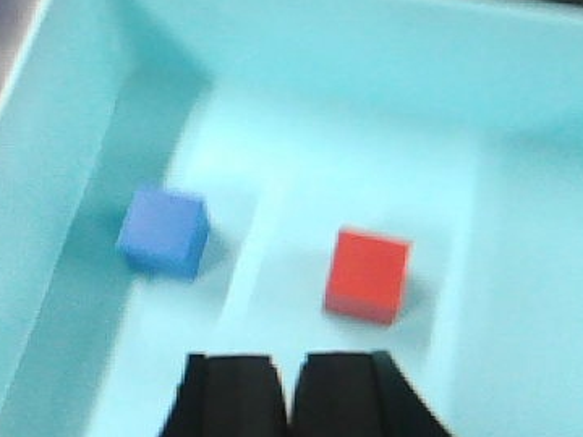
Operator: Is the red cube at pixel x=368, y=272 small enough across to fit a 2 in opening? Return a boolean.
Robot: True
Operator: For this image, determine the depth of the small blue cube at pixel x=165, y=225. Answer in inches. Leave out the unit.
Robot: 15.3
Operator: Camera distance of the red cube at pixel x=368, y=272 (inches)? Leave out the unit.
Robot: 14.4
